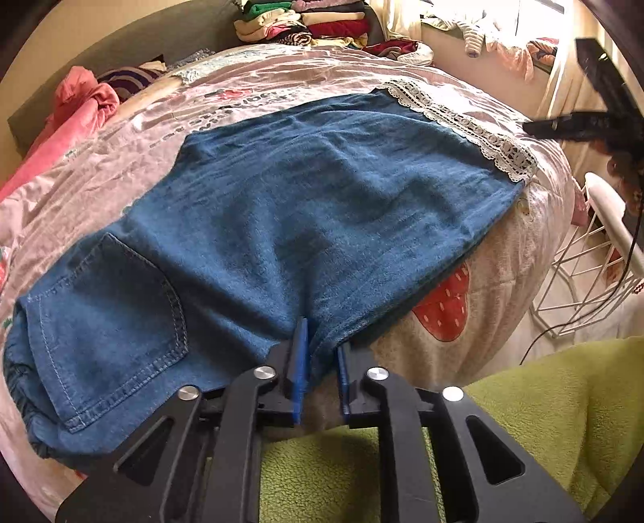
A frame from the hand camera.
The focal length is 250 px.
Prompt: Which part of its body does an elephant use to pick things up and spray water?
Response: An elephant uses its trunk.

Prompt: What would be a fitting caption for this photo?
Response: A robot gripper handles a blue denim garment on a bed.

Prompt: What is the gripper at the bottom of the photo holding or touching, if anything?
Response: It is touching the edge of a blue denim garment.

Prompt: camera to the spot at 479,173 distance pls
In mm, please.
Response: 177

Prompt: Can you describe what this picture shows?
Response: A black gripper reaches over a bed where a piece of blue fabric with lace trim lies on a pink cover, with a stack of folded clothes at the back and a green cloth in the foreground.

